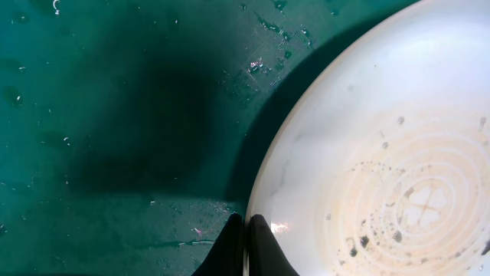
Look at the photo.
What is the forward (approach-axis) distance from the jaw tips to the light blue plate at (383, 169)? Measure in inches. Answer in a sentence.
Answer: Ignoring sideways offset, the light blue plate at (383, 169) is ahead of the fingertips along the tool axis by 1 in.
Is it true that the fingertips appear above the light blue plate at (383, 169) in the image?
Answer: No.
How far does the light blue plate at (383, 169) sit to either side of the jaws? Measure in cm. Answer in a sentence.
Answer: In the left-right direction, the light blue plate at (383, 169) is displaced from the claw by 6 cm to the right.
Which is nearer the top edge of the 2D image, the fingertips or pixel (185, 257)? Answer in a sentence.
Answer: The fingertips are closer to the top edge than pixel (185, 257).
